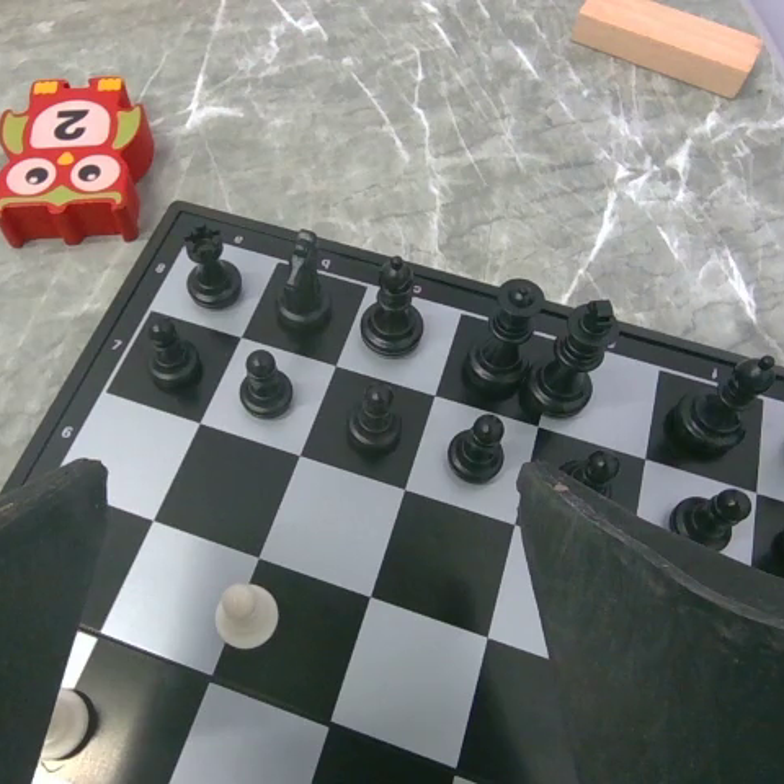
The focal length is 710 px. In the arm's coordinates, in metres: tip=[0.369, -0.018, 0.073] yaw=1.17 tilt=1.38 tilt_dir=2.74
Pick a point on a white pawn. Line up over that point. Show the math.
White pawn: at (249, 613)
Where the gripper would land: (318, 548)
Offset right in the picture ≈ -0.017 m
Offset up in the picture ≈ -0.018 m
Picture right, in the arm's axes = (cos(yaw), sin(yaw)) = (cos(1.17), sin(1.17)) = (0.390, 0.921)
Picture up, in the arm's axes = (-sin(yaw), cos(yaw)) = (-0.921, 0.390)
Move = offset right × picture right + offset up × picture up = -0.017 × (0.390, 0.921) + (-0.018) × (-0.921, 0.390) = (0.010, -0.023) m
Target = tip + move = (0.369, -0.018) + (0.010, -0.023) = (0.379, -0.041) m
Length of the move = √(0.010² + (-0.023)²) = 0.025 m
Lined up before the move (within 0.02 m)? 0.025 ≥ 0.02, so no
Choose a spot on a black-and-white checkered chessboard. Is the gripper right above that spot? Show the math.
Black-and-white checkered chessboard: at (392, 690)
Where the gripper would land: (318, 548)
Offset right in the picture ≈ 0.019 m
Offset up in the picture ≈ -0.037 m
Picture right, in the arm's axes = (cos(yaw), sin(yaw)) = (cos(1.17), sin(1.17)) = (0.390, 0.921)
Picture up, in the arm's axes = (-sin(yaw), cos(yaw)) = (-0.921, 0.390)
Move = offset right × picture right + offset up × picture up = 0.019 × (0.390, 0.921) + (-0.037) × (-0.921, 0.390) = (0.041, 0.003) m
Target = tip + move = (0.369, -0.018) + (0.041, 0.003) = (0.410, -0.015) m
Length of the move = √(0.041² + 0.003²) = 0.041 m
Lined up (within 0.02 m)? 0.041 ≥ 0.02, so no
